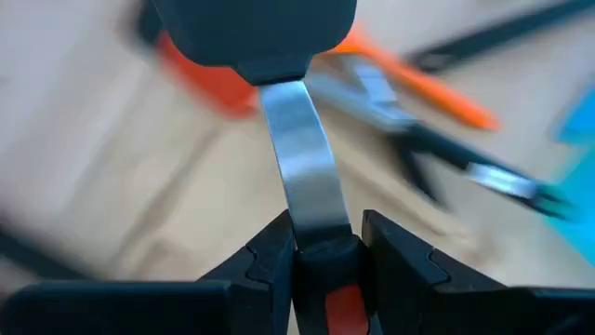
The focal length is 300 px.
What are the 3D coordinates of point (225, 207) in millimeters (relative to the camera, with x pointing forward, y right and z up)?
(260, -65, -32)

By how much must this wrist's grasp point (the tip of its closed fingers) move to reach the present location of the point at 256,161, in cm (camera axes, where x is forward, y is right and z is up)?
(14.8, -4.8, 2.7)

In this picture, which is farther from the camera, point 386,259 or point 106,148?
point 106,148

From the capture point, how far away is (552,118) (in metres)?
0.267

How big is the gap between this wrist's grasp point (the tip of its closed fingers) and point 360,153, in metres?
0.161

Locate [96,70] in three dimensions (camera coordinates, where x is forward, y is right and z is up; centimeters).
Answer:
(24.4, -16.7, 8.2)

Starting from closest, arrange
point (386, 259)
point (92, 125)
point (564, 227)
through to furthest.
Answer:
point (386, 259) → point (92, 125) → point (564, 227)

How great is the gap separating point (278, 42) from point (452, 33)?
0.762 ft

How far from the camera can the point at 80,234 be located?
256mm

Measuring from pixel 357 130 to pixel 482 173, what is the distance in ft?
0.329

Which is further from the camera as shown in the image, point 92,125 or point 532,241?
point 532,241

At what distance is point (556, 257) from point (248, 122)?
0.311 metres

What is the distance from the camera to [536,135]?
268 mm

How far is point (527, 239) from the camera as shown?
0.908 ft

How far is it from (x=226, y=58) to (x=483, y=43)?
0.255m

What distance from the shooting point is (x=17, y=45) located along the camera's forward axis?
23.9cm

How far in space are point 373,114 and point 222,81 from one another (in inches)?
4.97

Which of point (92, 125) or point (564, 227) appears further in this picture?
point (564, 227)

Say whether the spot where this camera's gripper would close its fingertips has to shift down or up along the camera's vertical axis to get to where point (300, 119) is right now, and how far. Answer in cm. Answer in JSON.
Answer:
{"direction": "up", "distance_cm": 3.4}

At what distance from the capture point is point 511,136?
26.7cm

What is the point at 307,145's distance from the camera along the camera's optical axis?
90 mm

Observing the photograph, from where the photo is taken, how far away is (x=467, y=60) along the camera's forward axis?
25.3 centimetres

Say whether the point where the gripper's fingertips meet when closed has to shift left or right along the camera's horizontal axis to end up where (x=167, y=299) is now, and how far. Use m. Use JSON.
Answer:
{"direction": "left", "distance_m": 0.026}

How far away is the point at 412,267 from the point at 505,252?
27.4cm

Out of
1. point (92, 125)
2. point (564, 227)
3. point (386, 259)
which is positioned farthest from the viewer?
point (564, 227)

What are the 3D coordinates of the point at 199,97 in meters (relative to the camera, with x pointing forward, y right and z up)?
(0.250, -0.084, 0.061)

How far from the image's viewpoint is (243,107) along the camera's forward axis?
0.828ft
